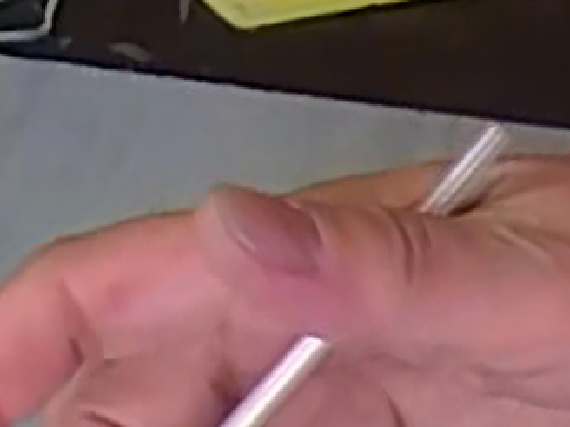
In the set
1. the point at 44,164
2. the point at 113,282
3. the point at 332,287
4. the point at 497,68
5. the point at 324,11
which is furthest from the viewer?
the point at 497,68

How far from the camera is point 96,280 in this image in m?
0.222

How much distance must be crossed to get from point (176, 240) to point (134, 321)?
0.014 meters

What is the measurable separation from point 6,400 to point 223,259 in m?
0.056

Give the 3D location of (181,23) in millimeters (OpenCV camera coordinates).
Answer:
(-38, -70, 510)

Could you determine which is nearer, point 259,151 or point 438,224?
point 438,224

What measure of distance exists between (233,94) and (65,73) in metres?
0.058

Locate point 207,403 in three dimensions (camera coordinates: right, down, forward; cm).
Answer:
(-1.3, 3.2, 23.9)

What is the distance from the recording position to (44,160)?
440 mm

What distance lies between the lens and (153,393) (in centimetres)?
23.8

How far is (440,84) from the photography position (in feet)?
1.873

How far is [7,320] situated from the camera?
0.220 metres

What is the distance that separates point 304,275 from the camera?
0.186 metres

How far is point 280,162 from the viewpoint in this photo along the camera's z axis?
452mm

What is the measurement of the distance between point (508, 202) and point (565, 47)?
1.308ft

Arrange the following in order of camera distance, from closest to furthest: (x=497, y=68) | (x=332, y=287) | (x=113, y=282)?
(x=332, y=287) → (x=113, y=282) → (x=497, y=68)

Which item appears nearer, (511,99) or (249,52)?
(249,52)

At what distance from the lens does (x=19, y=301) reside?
221mm

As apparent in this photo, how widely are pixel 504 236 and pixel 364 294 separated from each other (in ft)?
0.089

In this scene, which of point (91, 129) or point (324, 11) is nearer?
point (91, 129)

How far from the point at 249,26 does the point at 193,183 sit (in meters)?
0.087

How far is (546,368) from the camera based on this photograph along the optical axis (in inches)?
8.20

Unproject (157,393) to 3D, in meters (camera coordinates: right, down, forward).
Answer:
(-0.021, 0.030, 0.238)
